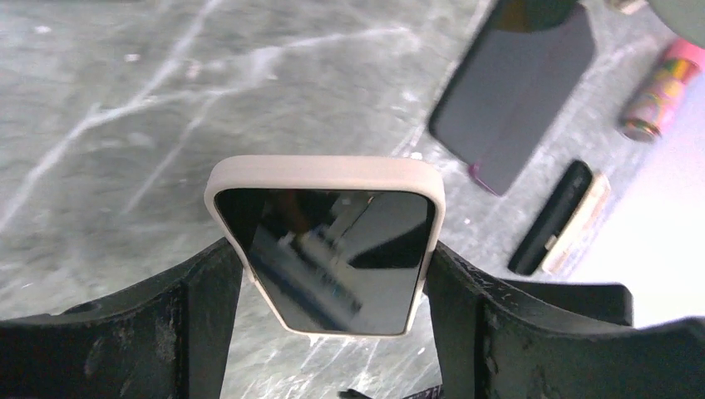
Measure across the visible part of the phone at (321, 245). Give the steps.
Physical size ≈ 6.9 cm
Edge pixels: (231, 244), (434, 247)
Size in pixels = sqrt((434 - 231)^2 + (247 - 244)^2) = 203 px
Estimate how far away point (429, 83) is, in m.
0.212
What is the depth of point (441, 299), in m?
0.118
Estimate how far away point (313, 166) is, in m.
0.099
